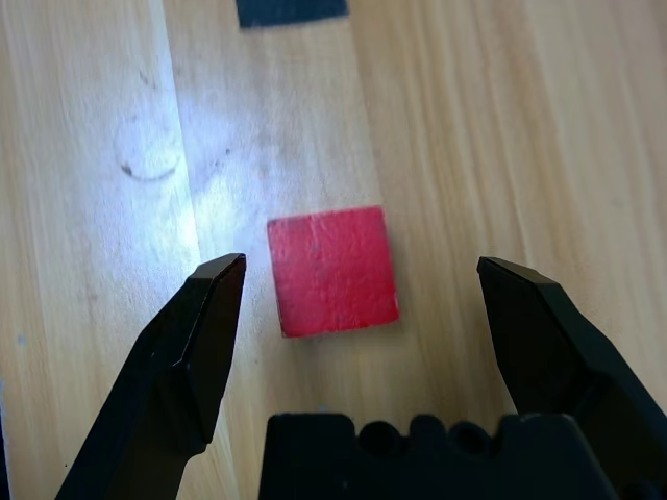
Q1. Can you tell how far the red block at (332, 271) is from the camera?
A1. about 137 mm

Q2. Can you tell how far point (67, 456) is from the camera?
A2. about 164 mm

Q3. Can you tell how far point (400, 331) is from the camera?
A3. about 171 mm

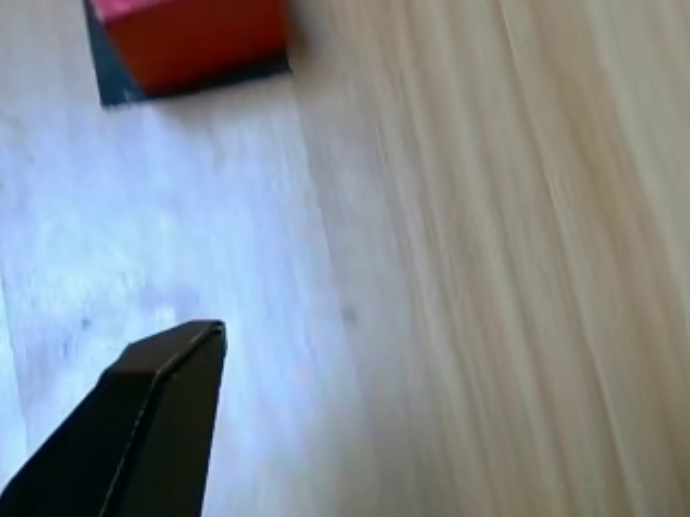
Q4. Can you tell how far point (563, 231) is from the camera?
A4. about 213 mm

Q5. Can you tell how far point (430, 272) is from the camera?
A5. about 212 mm

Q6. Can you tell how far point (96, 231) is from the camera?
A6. about 216 mm

